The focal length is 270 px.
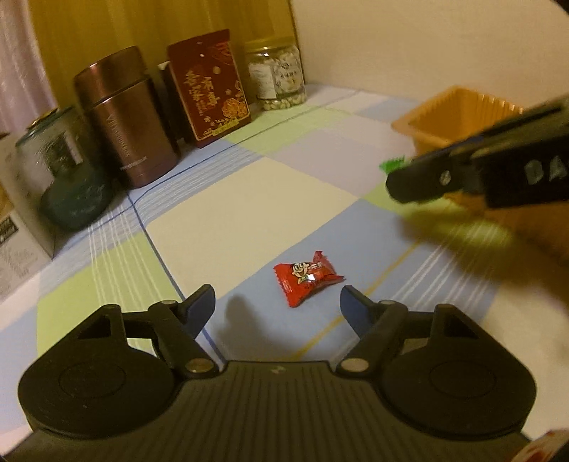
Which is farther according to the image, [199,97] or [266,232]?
[199,97]

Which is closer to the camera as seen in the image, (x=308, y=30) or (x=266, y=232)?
(x=266, y=232)

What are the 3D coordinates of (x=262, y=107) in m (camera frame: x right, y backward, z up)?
(-0.027, -0.461, 0.220)

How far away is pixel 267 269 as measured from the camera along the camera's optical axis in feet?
0.643

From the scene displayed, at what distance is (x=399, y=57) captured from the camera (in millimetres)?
359

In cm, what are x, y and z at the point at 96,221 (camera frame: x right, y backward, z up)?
(-25.0, -30.7, 0.6)

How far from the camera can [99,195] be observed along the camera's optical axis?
0.994ft

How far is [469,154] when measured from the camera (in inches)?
2.98

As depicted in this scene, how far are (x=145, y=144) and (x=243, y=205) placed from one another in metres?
0.185

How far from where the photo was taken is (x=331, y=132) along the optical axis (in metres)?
0.345

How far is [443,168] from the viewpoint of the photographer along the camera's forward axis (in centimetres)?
9.2

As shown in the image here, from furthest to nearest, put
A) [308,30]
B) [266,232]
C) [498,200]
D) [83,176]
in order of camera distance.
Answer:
[308,30]
[83,176]
[266,232]
[498,200]

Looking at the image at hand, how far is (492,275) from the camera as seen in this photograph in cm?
14.2

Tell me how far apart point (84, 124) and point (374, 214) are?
37.5 centimetres

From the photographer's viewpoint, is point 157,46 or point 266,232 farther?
point 157,46

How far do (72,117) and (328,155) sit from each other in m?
0.338

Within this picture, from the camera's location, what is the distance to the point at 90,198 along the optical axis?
290mm

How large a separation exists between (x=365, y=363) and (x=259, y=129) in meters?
0.387

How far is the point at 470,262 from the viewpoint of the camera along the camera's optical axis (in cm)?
15.5

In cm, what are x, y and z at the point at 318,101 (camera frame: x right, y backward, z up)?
(7.6, -45.3, 23.0)

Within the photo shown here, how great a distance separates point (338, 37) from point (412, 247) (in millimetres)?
464

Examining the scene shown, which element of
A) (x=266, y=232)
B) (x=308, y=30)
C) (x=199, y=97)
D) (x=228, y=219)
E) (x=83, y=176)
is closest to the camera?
(x=266, y=232)

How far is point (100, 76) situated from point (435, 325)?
396 millimetres
